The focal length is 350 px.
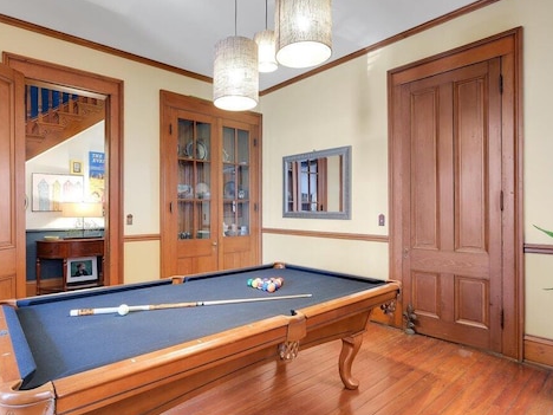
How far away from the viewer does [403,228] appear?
339cm

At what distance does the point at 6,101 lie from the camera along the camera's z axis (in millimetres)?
2580

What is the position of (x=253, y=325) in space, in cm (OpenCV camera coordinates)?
(-10, 48, 139)

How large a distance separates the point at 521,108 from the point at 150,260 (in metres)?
3.61

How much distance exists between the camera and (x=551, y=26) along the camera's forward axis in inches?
105

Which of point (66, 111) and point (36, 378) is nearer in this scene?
point (36, 378)

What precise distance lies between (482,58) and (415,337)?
2413 millimetres

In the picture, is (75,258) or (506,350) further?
(75,258)

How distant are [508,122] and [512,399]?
192 cm

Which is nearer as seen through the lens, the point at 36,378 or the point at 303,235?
the point at 36,378

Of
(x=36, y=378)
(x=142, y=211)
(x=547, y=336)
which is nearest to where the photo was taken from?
(x=36, y=378)

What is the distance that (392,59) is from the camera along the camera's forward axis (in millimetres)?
3470

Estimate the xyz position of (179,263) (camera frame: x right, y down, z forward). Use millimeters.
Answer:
(-1154, 652, 3966)

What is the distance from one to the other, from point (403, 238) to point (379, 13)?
1.99m

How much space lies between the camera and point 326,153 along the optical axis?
158 inches

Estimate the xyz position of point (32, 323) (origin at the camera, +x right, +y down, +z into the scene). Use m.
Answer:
(-1.07, 0.51, 1.42)

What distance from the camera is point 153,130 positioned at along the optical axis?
3759mm

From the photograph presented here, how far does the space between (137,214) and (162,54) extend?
174cm

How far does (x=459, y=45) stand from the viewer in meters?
3.07

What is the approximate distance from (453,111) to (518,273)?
1387 mm

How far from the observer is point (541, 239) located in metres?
2.70

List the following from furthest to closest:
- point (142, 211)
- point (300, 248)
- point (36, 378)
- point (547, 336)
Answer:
point (300, 248), point (142, 211), point (547, 336), point (36, 378)

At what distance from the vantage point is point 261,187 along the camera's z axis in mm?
4798
